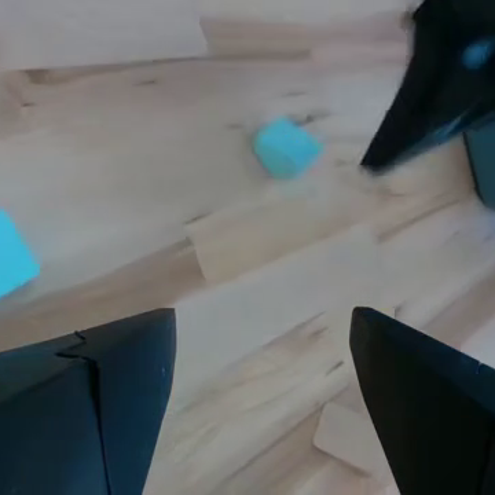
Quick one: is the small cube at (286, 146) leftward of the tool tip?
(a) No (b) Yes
a
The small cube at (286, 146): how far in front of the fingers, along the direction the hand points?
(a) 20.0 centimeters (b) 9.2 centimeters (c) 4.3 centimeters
a
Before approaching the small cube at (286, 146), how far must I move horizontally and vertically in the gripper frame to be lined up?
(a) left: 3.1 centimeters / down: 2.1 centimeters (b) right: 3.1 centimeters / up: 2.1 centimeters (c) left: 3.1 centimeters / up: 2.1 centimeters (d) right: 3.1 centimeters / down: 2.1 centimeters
b
